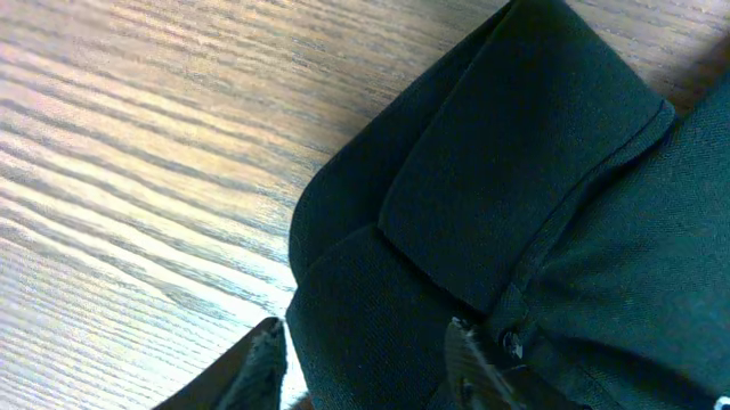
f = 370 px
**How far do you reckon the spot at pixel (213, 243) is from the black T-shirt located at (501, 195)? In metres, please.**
roughly 0.114 metres

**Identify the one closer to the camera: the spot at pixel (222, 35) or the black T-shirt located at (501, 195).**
The black T-shirt located at (501, 195) is nearer the lens.

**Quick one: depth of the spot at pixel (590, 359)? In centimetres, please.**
Roughly 13.4 centimetres from the viewpoint.

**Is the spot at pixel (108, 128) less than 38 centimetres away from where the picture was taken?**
yes

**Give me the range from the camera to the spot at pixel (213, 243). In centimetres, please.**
Maybe 15.3 centimetres.

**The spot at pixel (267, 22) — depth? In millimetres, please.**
Depth: 150 millimetres.

